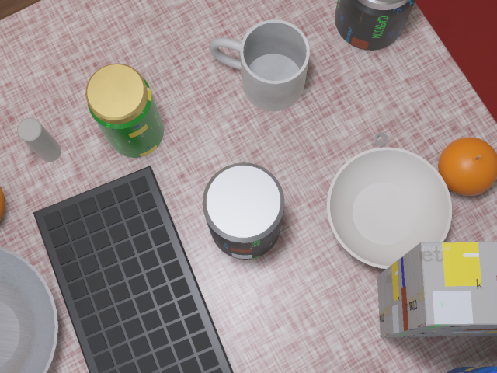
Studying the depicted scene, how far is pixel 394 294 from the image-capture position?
2.113ft

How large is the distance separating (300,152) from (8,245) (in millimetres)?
319

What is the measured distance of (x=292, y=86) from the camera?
2.387ft

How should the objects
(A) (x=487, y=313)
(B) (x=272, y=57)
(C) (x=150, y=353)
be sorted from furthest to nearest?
(B) (x=272, y=57)
(C) (x=150, y=353)
(A) (x=487, y=313)

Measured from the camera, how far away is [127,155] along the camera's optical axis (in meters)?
0.76

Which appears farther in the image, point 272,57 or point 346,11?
point 272,57

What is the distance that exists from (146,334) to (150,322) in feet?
0.04

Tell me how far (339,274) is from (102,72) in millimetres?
308

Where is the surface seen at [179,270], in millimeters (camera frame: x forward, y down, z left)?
(726, 84, 69)

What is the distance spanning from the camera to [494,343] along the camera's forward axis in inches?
28.39

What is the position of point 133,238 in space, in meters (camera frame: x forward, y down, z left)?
(0.738, 0.053, 0.117)

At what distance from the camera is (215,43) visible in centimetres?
73.6

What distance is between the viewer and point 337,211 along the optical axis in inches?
29.02

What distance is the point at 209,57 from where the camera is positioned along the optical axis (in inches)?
31.49

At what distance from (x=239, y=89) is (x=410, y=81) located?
0.19 meters

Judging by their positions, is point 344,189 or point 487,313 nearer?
point 487,313

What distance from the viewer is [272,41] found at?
2.513ft
